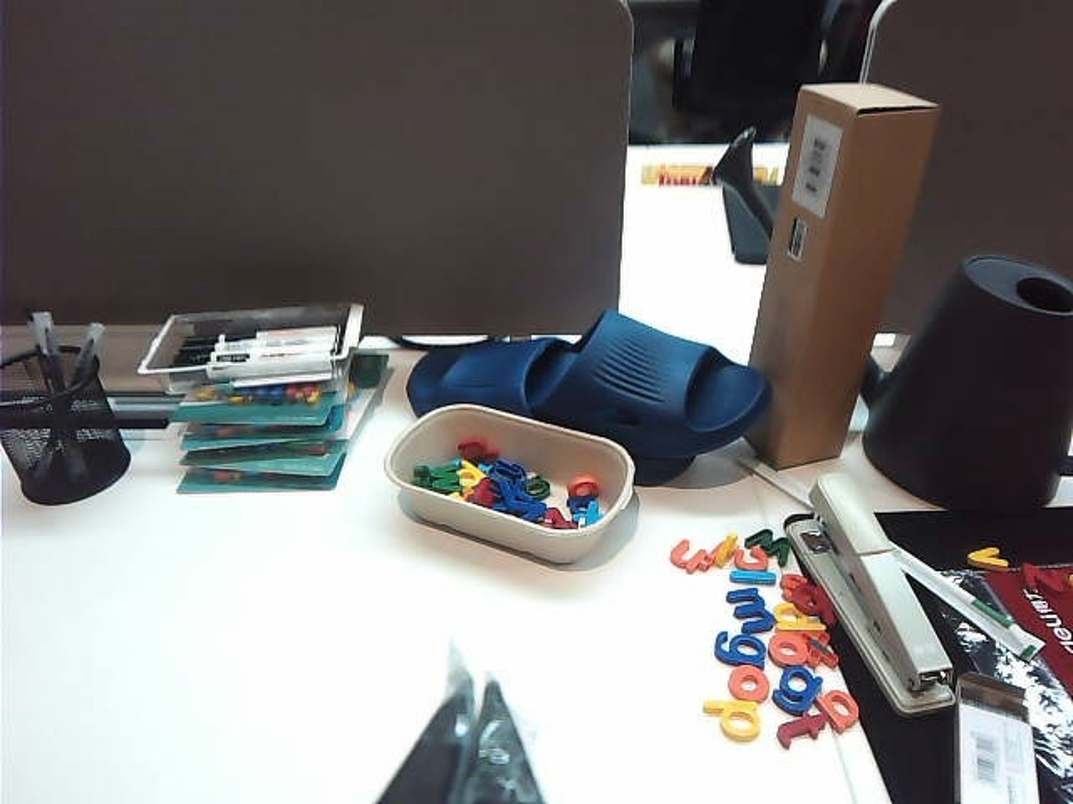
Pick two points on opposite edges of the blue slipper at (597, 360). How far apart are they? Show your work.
True size ≈ 10.2 cm
Endpoints: (577, 429), (613, 310)
Size in pixels = sqrt((613 - 577)^2 + (429 - 310)^2) = 124 px
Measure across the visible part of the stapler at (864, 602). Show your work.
True size ≈ 5.1 cm
Endpoints: (840, 617), (905, 579)
Size in pixels = sqrt((905 - 840)^2 + (617 - 579)^2) = 75 px
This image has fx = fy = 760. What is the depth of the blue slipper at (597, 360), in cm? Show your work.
Depth = focal length * true size / size in pixels = 760 * 10.2 / 124 = 62.5 cm
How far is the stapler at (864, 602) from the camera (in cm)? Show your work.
Depth = focal length * true size / size in pixels = 760 * 5.1 / 75 = 51.7 cm
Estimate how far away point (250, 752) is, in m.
0.444
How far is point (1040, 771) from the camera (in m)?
0.414
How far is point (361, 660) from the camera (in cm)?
49.4
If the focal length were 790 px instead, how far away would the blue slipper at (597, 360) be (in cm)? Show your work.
Depth = focal length * true size / size in pixels = 790 * 10.2 / 124 = 65.0 cm
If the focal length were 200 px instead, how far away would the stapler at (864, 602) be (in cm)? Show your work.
Depth = focal length * true size / size in pixels = 200 * 5.1 / 75 = 13.6 cm
